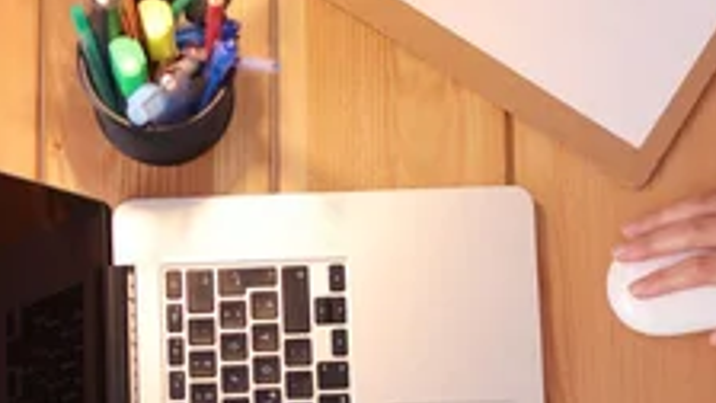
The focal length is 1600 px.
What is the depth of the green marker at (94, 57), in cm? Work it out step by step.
Edges: (76, 3), (110, 110)
True span across the line of sight ≈ 7.2 cm
Span in pixels = √((110 − 76)² + (110 − 3)²) = 112 px
Distance from the camera = focal length × true span / span in pixels = 1600 × 7.2 / 112 = 102.9 cm
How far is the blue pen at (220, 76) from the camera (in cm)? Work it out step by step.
Edges: (236, 43), (200, 104)
True span across the line of sight ≈ 4.6 cm
Span in pixels = √((236 − 200)² + (104 − 43)²) = 71 px
Distance from the camera = focal length × true span / span in pixels = 1600 × 4.6 / 71 = 103.7 cm
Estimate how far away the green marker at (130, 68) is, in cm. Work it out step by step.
Edges: (118, 35), (137, 91)
True span across the line of sight ≈ 3.7 cm
Span in pixels = √((137 − 118)² + (91 − 35)²) = 59 px
Distance from the camera = focal length × true span / span in pixels = 1600 × 3.7 / 59 = 100.3 cm
